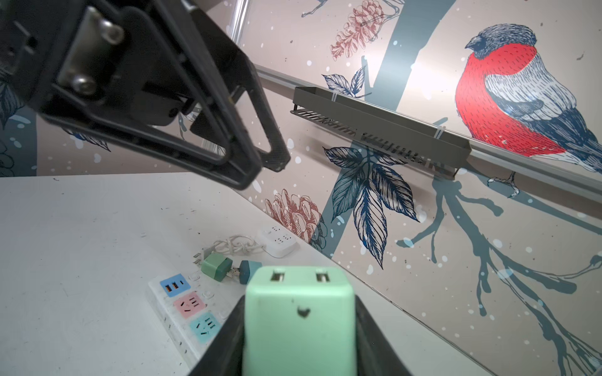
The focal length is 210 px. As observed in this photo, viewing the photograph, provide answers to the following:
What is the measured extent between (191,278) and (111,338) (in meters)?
0.131

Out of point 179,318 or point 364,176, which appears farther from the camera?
point 364,176

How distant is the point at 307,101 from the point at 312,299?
0.499 meters

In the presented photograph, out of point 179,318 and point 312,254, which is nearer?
point 179,318

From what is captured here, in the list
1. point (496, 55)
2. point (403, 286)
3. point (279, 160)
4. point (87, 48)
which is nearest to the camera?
point (87, 48)

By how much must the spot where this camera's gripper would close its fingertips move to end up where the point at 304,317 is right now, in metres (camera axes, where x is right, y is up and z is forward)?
(0.002, 0.008, -0.022)

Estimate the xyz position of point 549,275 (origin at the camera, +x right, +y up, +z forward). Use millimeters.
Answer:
(530, -182, 449)

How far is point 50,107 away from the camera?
3.05 inches

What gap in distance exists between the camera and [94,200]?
479 mm

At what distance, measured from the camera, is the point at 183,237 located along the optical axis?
482mm

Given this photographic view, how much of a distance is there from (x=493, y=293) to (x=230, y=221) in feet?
2.240

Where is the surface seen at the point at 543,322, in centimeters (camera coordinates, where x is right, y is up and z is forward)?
(52.7, -28.0, 45.7)

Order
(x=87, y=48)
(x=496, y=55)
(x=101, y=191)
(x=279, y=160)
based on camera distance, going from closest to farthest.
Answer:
(x=87, y=48) → (x=279, y=160) → (x=496, y=55) → (x=101, y=191)

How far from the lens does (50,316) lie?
0.268m

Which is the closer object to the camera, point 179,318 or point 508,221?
point 179,318

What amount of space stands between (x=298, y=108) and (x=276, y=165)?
2.032 ft

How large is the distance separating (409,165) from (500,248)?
0.263m

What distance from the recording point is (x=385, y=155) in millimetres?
597

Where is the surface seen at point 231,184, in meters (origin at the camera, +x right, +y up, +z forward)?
(-0.030, 0.000, 0.091)

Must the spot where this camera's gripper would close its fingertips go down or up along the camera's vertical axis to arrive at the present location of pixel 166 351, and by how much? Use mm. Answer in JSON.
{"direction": "down", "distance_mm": 158}

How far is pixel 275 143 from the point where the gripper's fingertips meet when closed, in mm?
98

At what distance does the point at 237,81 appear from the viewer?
0.154 metres

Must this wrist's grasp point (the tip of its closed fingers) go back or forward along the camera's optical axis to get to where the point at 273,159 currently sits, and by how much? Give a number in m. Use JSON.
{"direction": "forward", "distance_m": 0.059}

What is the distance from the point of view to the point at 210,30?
0.393ft

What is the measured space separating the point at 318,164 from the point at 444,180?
0.348 meters

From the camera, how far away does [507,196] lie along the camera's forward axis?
477mm

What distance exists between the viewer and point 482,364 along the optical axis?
51.0cm
